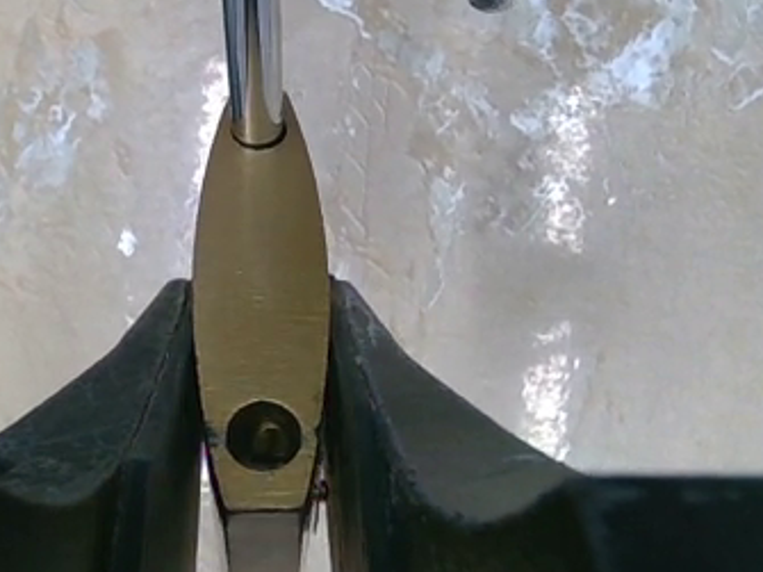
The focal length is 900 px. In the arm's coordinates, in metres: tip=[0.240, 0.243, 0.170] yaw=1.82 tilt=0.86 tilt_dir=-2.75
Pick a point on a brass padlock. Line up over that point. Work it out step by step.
Brass padlock: at (263, 281)
Going straight down, the gripper lands at: (264, 299)
Offset right in the picture ~ 0.005 m
Offset up in the picture ~ 0.008 m
Picture right, in the arm's axes = (cos(yaw), sin(yaw)) = (cos(1.82), sin(1.82)) = (-0.247, 0.969)
Picture up, in the arm's axes = (-sin(yaw), cos(yaw)) = (-0.969, -0.247)
Move = offset right * picture right + offset up * picture up = 0.005 * (-0.247, 0.969) + 0.008 * (-0.969, -0.247) = (-0.009, 0.003) m
New position = tip + move = (0.240, 0.243) + (-0.009, 0.003) = (0.231, 0.246) m
Length of the move = sqrt((-0.009)**2 + 0.003**2) = 0.009 m
Lined up already (within 0.02 m)? 0.009 < 0.02, so yes
